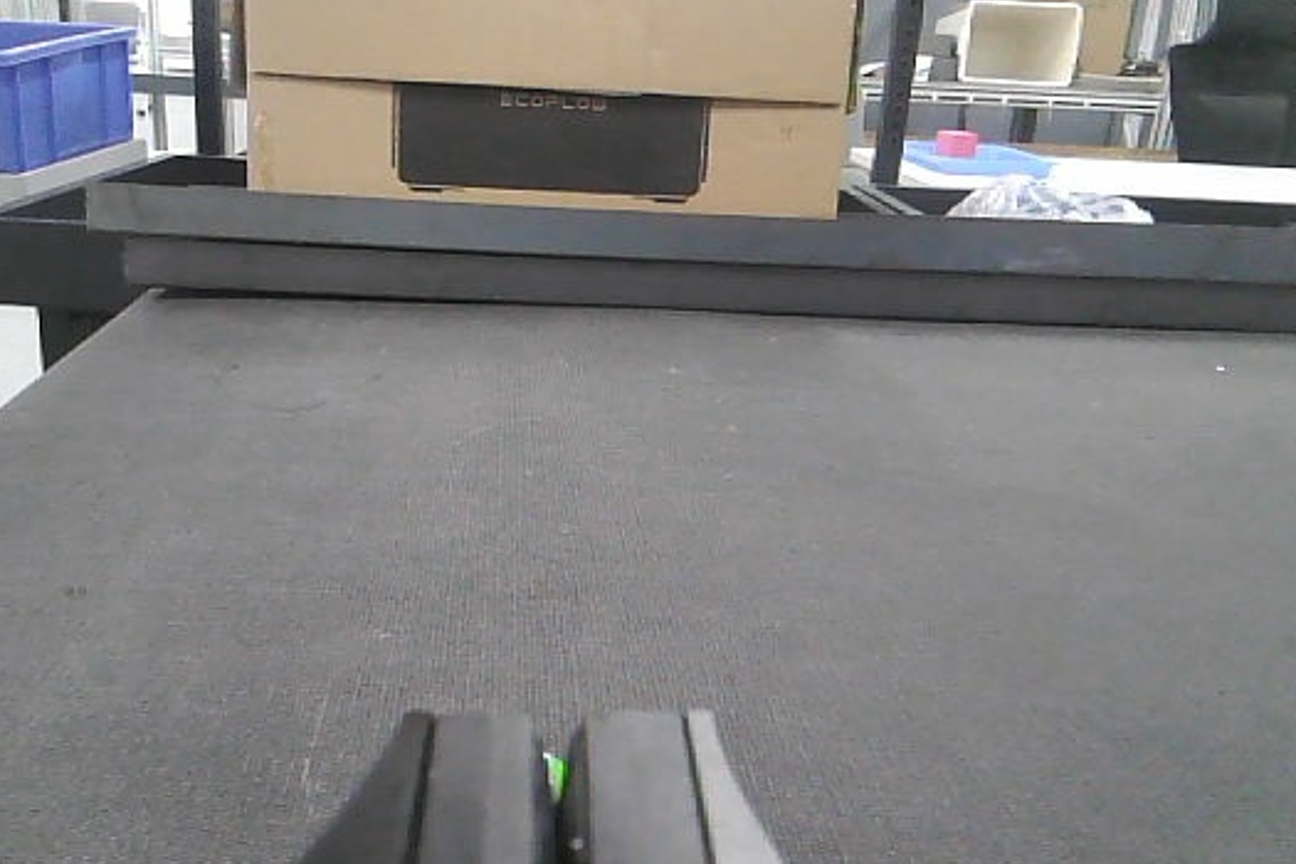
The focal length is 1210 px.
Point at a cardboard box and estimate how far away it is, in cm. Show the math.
Pixel: (460, 55)
Edges: (249, 42), (850, 72)
Apparent size = √((850 − 249)² + (72 − 42)²) = 602 px
Physical size ≈ 45.0 cm
Depth = focal length × physical size ÷ apparent size = 1210 × 45.0 ÷ 602 = 90.4 cm
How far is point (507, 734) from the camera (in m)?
0.103
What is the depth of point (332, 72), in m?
0.904
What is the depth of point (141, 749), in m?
0.390
